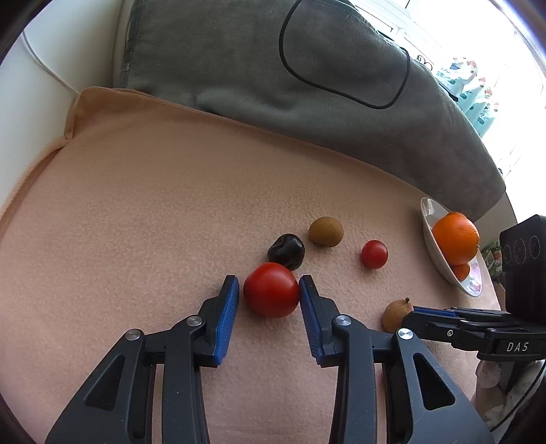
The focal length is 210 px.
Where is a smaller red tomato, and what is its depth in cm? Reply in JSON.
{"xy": [374, 253], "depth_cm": 16.1}
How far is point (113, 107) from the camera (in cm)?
15.8
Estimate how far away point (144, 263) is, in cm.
11.0
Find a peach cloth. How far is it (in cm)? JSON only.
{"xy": [154, 205], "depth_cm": 13.7}
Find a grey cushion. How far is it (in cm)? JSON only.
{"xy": [273, 68], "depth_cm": 17.9}
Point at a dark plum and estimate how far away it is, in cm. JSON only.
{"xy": [286, 250], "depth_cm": 13.4}
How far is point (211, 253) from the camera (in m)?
0.132
